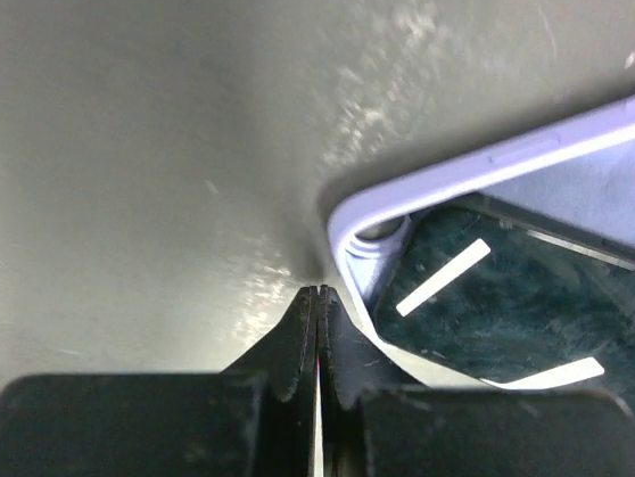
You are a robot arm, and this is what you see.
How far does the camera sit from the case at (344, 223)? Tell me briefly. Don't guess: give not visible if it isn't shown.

Somewhere near 5.1in.

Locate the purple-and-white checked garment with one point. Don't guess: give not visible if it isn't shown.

not visible

